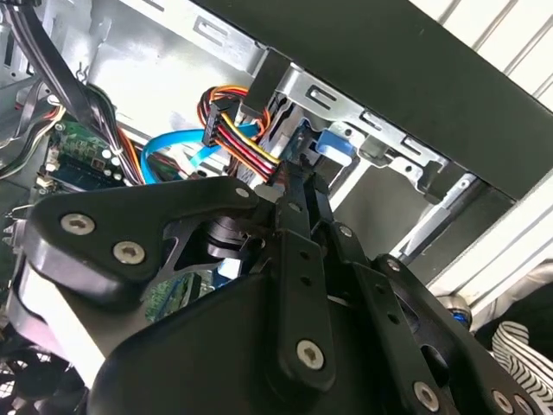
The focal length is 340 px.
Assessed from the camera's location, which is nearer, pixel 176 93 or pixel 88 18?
pixel 88 18

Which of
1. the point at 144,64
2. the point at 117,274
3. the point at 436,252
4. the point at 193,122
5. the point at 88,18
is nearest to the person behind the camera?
the point at 117,274

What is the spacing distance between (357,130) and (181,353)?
12.1 cm

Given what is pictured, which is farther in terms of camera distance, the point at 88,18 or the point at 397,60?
the point at 88,18

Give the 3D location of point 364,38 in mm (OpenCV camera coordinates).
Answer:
(31, -58, 118)

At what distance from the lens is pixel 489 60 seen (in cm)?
29.3

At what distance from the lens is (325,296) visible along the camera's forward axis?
81mm

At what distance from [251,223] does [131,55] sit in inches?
9.35

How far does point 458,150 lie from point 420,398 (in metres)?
0.108

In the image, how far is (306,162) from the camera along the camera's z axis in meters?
0.166

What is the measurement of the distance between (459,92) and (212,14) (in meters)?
0.094

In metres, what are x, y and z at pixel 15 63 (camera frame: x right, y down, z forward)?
(-0.165, -0.091, 0.216)

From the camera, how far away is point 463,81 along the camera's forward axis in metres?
0.126

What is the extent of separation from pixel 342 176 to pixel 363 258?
64 mm

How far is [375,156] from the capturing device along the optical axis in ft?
0.536

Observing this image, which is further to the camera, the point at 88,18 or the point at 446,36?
the point at 88,18

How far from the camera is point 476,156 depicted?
0.466 feet

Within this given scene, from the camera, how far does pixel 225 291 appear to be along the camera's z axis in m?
0.078

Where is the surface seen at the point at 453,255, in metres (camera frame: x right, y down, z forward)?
(0.090, 0.025, 0.171)

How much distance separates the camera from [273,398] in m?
0.061

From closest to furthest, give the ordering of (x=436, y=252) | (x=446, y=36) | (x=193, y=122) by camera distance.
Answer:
(x=446, y=36)
(x=436, y=252)
(x=193, y=122)

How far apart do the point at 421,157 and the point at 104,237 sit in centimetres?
12.8

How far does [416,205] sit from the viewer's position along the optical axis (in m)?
0.188
